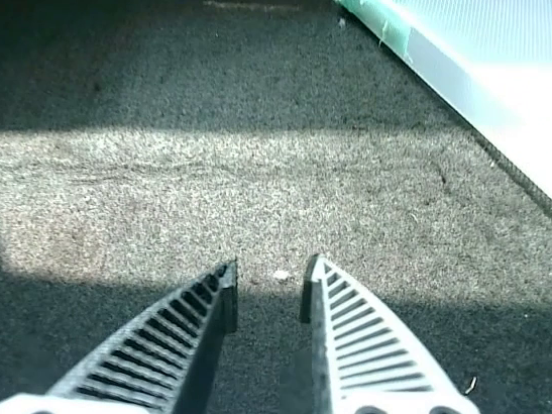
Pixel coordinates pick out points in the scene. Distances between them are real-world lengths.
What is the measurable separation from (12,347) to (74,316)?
2.6cm

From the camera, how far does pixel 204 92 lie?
235 millimetres

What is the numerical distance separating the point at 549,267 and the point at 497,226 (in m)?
0.03

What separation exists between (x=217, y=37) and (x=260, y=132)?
0.217 ft

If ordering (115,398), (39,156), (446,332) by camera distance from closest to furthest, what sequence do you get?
(115,398)
(446,332)
(39,156)

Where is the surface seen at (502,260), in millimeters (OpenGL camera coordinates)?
(94, -22, -195)

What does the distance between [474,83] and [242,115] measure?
0.11m

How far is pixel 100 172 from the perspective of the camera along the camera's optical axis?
21.6 centimetres

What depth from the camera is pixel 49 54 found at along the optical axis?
248 millimetres

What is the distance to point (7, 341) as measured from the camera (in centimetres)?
18.4

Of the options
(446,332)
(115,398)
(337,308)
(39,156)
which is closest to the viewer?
(115,398)

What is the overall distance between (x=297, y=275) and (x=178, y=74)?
124 millimetres

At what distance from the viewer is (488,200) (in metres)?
0.21

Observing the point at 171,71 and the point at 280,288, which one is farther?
the point at 171,71

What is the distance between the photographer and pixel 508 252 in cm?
19.6

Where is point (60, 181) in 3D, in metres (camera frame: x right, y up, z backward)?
(-0.102, 0.012, -0.215)

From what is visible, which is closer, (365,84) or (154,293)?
(154,293)

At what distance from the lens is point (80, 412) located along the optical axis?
0.221ft

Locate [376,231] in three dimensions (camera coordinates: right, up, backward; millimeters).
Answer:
(44, -11, -202)

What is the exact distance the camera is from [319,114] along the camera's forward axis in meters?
0.23

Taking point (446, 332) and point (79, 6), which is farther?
point (79, 6)

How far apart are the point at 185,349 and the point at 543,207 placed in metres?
0.18

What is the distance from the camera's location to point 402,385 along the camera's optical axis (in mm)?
87
